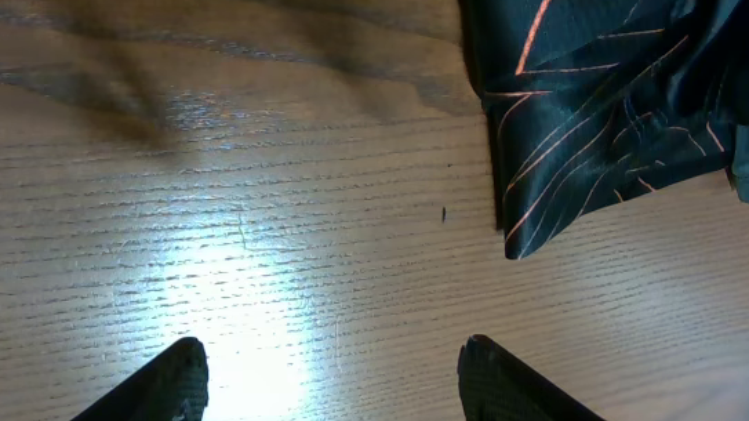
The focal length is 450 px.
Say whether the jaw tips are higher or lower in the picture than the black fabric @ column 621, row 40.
Lower.

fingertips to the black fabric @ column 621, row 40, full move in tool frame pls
10.0cm to the right, 5.4cm up, 9.3cm forward.

